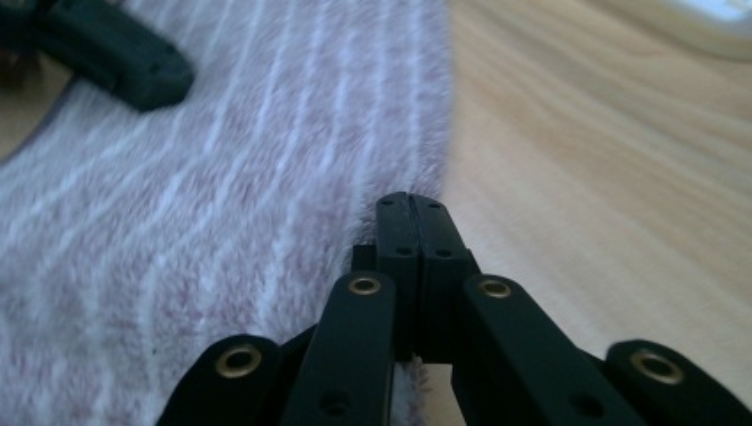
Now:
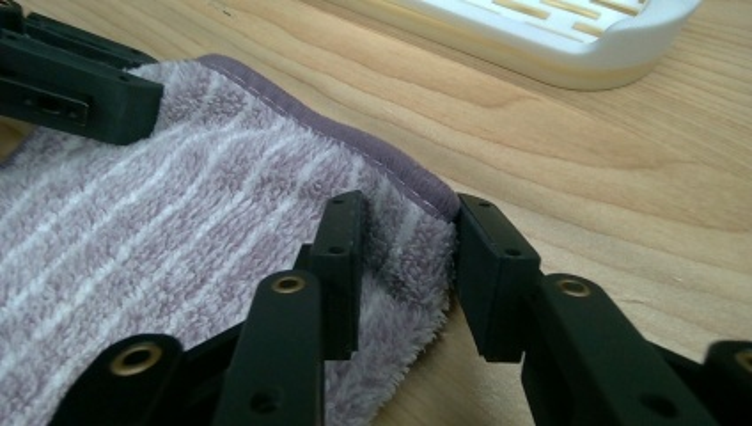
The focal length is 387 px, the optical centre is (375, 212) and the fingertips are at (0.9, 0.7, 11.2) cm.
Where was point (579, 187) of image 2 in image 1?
[702, 124]
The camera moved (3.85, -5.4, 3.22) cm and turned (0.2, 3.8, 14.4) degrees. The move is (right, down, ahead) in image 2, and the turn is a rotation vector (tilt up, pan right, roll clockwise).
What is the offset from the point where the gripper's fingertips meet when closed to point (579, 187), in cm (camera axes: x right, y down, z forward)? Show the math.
In image 1: (702, 124)
Lens distortion: small
Corrected for the turn = (702, 124) rotated by (-0.2, -3.8, -14.4) degrees = (631, 58)
Disparity in y = 58 - 187 = -129 px
Pixels from centre = 58 - 212 = -154 px
Depth = (focal length · move down - pixels from centre · move ahead) / disparity = (387 · (-5.4) - (-154) · 3.22) / (-129) = (-2089.8 - (-495.88)) / (-129) = -1593.92 / (-129) = 12.4 cm
Right of the camera = (x - centre x) · depth / focal length = (579 - 375) · 12.4 / 387 = 6.5 cm
Down from the camera = (y - centre y) · depth / focal length = (187 - 212) · 12.4 / 387 = -0.8 cm
Offset = (right, down, depth) - fingertips = (6.5, -0.8, 12.4) - (0.9, 0.7, 11.2) = (5.6, -1.5, 1.2) cm
Would closing now pinch that exact spot? no
